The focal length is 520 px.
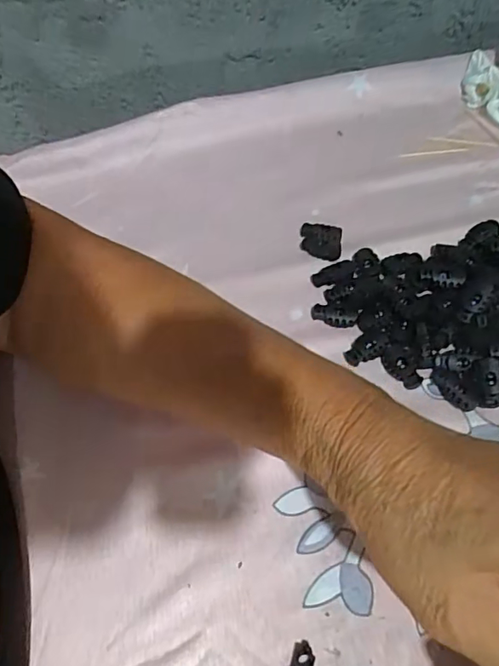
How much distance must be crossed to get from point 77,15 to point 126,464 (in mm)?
633

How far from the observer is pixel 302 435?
0.210 meters

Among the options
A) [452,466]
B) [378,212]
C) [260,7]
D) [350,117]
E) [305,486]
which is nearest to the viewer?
[452,466]

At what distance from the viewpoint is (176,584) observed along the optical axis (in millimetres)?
263

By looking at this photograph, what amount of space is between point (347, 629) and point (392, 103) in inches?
16.18

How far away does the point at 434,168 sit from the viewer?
426 mm

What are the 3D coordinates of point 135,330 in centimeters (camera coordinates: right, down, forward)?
(-5.4, -0.1, 24.9)

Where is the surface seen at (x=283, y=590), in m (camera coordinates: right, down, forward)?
(0.017, 0.131, 0.264)

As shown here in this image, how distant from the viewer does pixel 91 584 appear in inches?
10.39

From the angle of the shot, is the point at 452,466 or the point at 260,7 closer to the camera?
the point at 452,466

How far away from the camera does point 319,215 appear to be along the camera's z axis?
0.398m

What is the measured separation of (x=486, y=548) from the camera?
162 millimetres

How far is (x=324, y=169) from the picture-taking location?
42.2 centimetres

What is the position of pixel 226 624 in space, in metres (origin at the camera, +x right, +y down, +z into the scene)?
(-0.011, 0.143, 0.255)

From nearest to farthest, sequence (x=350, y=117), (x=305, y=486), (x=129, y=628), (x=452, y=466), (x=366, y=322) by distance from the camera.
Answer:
(x=452, y=466) < (x=129, y=628) < (x=305, y=486) < (x=366, y=322) < (x=350, y=117)

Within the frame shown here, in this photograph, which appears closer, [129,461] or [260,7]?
[129,461]

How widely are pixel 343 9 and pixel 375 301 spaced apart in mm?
560

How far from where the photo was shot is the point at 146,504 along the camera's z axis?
28.4 centimetres

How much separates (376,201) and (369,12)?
46.7 cm

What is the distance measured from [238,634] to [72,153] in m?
0.363

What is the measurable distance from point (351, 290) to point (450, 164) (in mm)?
163

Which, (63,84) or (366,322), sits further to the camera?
(63,84)

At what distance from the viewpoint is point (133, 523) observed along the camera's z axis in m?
0.279
